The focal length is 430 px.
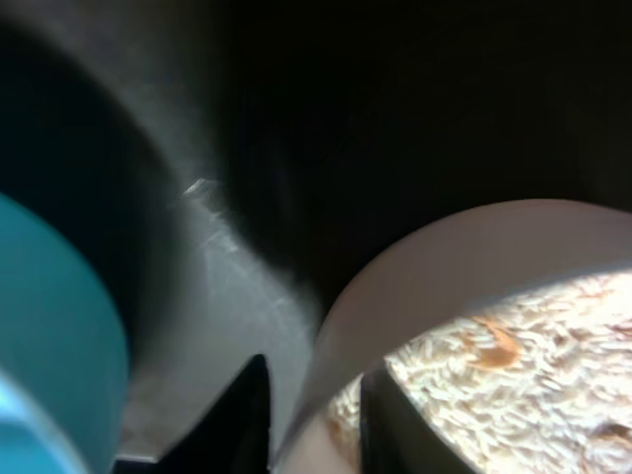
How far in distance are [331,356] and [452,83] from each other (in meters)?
0.062

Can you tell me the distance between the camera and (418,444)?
0.203ft

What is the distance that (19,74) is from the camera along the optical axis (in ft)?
0.287

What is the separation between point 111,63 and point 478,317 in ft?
0.332

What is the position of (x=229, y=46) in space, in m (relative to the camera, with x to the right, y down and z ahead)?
(-0.018, -0.039, 0.086)

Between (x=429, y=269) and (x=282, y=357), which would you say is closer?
(x=429, y=269)

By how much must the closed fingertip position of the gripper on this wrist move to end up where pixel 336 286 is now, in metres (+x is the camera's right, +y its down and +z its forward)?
(0.007, -0.021, 0.018)

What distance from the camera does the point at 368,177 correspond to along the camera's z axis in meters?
0.099

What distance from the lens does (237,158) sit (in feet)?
0.318

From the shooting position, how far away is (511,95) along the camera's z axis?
9.1 centimetres

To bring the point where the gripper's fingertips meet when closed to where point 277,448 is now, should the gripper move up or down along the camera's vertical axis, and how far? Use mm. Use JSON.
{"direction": "down", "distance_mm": 36}

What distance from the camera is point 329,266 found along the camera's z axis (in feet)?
0.362

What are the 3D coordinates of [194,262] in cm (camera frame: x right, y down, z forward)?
(-3.1, 0.7, 10.9)

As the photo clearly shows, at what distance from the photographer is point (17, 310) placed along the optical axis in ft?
0.226

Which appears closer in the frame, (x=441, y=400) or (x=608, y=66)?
(x=608, y=66)

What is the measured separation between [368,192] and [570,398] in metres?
0.078

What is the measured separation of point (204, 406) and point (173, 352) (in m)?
0.023

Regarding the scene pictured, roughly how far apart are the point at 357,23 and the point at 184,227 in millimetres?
60

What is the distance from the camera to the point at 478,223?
0.095m

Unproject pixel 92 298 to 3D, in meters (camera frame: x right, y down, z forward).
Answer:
(-0.052, 0.014, 0.098)

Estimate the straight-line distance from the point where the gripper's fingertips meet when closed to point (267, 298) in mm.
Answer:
29

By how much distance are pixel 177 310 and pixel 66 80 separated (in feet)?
0.202

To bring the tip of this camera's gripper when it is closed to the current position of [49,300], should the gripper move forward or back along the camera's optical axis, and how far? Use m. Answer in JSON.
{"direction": "back", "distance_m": 0.017}

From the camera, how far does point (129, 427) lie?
0.137 m

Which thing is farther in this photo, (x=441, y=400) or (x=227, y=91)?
(x=441, y=400)
